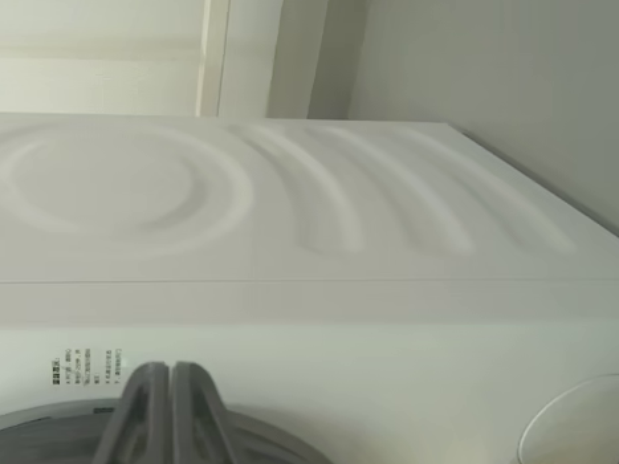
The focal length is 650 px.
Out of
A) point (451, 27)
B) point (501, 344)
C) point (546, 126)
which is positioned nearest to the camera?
point (501, 344)

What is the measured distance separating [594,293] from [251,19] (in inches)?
38.87

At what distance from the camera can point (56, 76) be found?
1277mm

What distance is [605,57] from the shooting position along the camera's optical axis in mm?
713

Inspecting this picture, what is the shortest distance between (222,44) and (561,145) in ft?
2.451

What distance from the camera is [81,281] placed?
437 millimetres

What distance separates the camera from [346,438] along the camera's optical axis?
1.649 feet

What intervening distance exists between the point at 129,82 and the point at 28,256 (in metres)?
0.941

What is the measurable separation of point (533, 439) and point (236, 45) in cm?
102.1

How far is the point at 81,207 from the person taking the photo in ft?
1.805

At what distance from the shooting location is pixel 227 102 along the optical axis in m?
1.409

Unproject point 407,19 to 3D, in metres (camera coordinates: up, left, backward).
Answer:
(0.313, -0.134, -1.087)

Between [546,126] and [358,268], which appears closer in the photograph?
[358,268]

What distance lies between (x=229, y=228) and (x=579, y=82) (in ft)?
1.305

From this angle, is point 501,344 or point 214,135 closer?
point 501,344

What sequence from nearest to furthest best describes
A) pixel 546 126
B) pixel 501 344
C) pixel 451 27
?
pixel 501 344 < pixel 546 126 < pixel 451 27

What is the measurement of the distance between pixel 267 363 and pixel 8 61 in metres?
1.055

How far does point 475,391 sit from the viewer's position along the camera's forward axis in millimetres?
518

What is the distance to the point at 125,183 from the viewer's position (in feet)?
2.024

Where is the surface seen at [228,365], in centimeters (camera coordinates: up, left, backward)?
(-9.0, 5.5, -43.9)

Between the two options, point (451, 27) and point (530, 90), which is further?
point (451, 27)

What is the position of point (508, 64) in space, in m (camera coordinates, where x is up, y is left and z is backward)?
(0.188, -0.217, -0.855)

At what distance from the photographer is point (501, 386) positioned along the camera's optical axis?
0.524 metres
